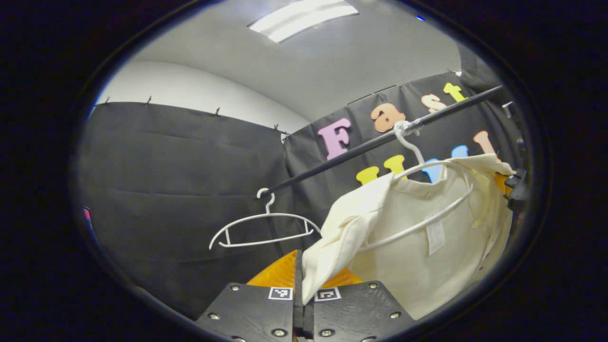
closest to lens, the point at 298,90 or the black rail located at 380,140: The black rail located at 380,140
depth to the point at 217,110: 110 cm
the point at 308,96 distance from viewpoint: 227 cm
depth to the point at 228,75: 157 cm
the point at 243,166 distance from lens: 106 cm
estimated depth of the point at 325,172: 117 cm
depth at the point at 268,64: 156 cm
